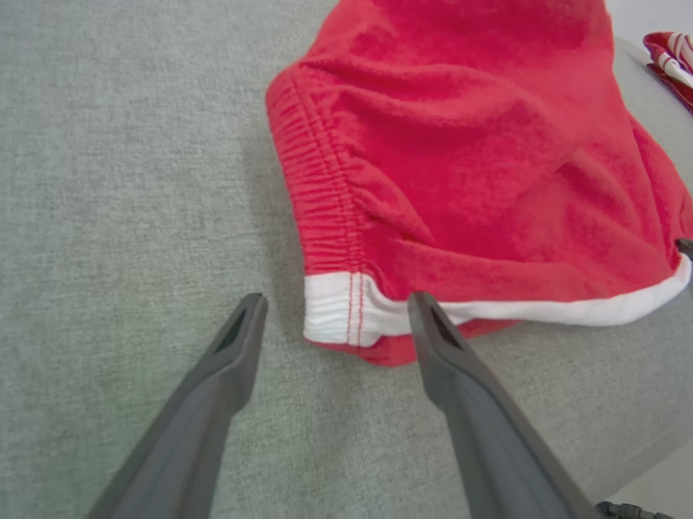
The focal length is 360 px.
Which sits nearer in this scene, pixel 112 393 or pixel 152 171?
pixel 112 393

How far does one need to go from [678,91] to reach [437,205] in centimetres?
45.4

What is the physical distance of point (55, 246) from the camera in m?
0.097

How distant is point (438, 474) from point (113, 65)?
194mm

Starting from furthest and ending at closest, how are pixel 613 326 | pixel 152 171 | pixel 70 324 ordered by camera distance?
1. pixel 613 326
2. pixel 152 171
3. pixel 70 324

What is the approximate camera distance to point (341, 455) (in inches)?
4.50

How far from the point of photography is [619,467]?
16.0 centimetres

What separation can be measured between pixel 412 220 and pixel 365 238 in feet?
0.054

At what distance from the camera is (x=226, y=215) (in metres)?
0.117

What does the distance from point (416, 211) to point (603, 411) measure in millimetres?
133

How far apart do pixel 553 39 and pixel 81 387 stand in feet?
0.727

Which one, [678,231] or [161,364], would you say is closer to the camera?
[161,364]

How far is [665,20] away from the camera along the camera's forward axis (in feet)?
2.473

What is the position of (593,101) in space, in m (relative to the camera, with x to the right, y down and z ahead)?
(0.111, -0.071, 0.159)

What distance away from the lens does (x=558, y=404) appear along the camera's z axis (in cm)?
15.4

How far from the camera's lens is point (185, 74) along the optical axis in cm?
13.8

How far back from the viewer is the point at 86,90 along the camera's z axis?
12.0 centimetres

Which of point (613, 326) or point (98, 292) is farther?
point (613, 326)

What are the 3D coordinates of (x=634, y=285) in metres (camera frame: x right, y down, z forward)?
(0.138, 0.013, 0.175)

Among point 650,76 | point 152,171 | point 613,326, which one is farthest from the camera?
point 650,76

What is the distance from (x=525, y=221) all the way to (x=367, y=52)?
0.285 feet

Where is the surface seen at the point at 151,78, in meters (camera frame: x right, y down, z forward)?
(-0.077, -0.071, 0.132)

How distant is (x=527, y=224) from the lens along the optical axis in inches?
5.58
